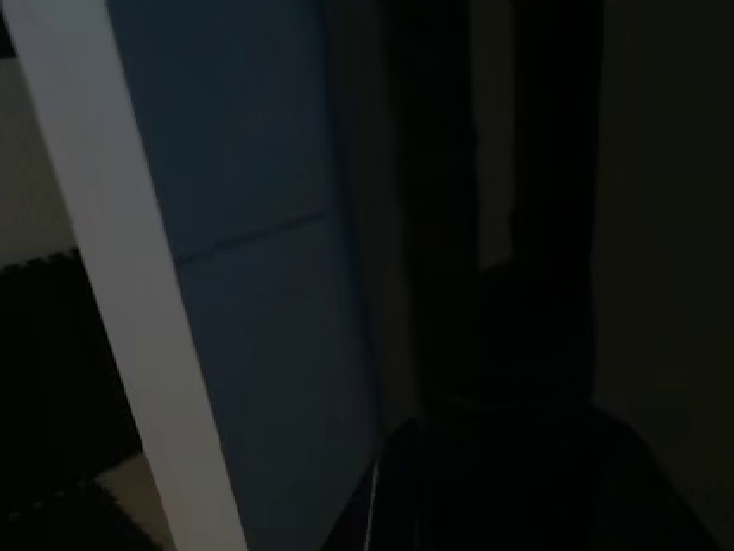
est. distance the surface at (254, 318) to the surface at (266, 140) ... 11.0 cm.
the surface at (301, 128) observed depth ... 43.6 cm.
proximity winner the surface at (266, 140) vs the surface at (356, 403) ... The surface at (266, 140).
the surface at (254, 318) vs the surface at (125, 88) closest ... The surface at (125, 88).
